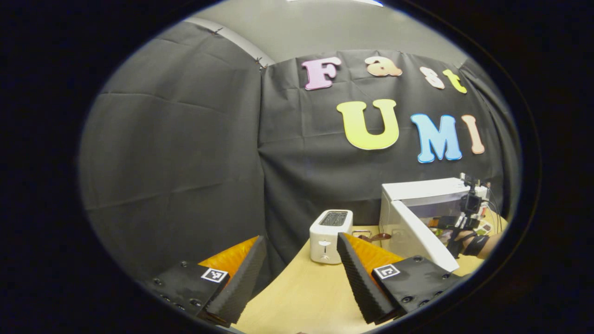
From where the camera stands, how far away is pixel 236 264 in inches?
3.24

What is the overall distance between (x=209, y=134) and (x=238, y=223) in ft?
1.659

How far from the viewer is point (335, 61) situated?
0.815 m

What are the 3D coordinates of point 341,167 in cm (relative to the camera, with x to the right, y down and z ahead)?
(23.2, -1.6, 75.9)

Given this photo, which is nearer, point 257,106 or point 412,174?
point 412,174

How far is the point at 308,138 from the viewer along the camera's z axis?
2.671 ft

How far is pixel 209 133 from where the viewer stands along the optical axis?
0.586 m

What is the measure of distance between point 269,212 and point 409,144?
959 mm

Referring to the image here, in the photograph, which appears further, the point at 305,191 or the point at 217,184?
the point at 305,191

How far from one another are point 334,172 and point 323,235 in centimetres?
42.4

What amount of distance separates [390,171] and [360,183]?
0.589ft

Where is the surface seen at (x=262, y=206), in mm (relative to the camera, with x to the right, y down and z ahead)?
(-205, 242, 831)

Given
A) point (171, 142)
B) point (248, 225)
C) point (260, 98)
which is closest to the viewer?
point (171, 142)

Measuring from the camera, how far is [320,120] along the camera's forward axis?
2.651 ft

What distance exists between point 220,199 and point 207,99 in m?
0.566

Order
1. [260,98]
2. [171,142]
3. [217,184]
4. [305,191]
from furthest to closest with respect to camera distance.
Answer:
[260,98] → [305,191] → [217,184] → [171,142]

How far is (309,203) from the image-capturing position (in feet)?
2.697

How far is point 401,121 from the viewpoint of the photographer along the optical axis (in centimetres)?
64.8

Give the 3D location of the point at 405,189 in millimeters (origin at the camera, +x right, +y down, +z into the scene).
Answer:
(429, 91, 473)

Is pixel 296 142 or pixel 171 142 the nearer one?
pixel 171 142

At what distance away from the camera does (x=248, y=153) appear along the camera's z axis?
803 millimetres

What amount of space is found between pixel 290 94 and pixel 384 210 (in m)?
0.959

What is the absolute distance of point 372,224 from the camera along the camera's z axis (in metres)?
0.698
